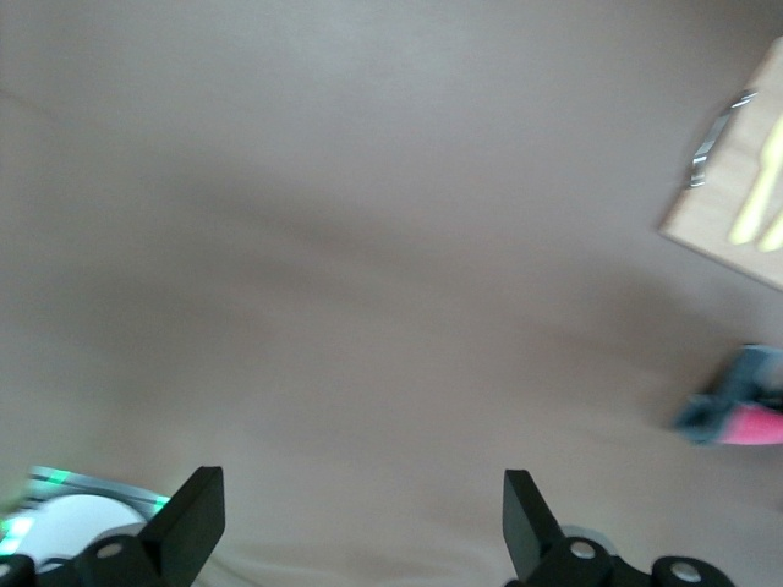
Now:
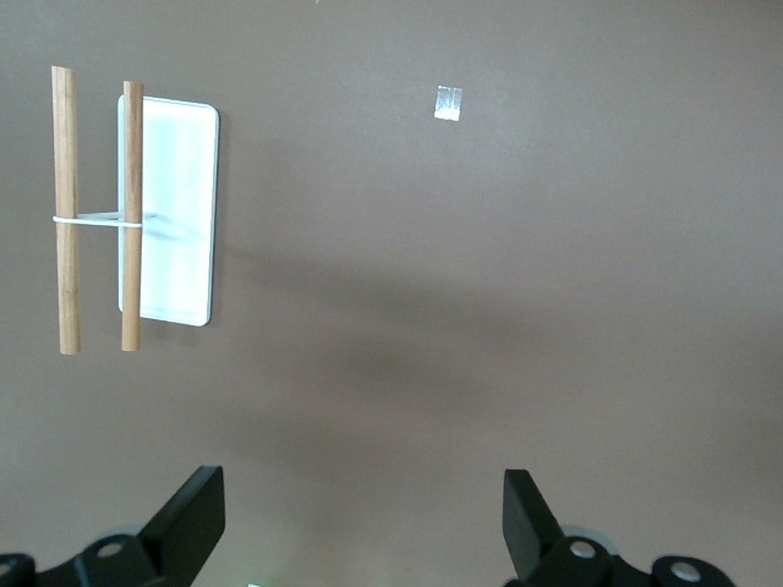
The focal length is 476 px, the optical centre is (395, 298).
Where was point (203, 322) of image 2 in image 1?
out of view
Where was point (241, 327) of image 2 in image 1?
[27, 187]
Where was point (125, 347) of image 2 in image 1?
out of view
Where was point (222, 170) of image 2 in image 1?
out of view
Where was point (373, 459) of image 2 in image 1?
[179, 341]
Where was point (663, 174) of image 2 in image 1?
[479, 98]
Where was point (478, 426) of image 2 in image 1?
[287, 317]
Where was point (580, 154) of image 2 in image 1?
[407, 62]
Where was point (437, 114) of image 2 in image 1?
out of view
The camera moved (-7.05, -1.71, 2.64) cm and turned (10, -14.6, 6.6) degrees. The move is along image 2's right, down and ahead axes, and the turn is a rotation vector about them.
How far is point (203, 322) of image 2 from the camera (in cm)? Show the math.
In image 1: out of view, so can't triangulate
Depth ≈ 53.5 cm
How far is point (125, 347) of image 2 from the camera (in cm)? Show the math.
In image 1: out of view, so can't triangulate
Depth ≈ 44.3 cm
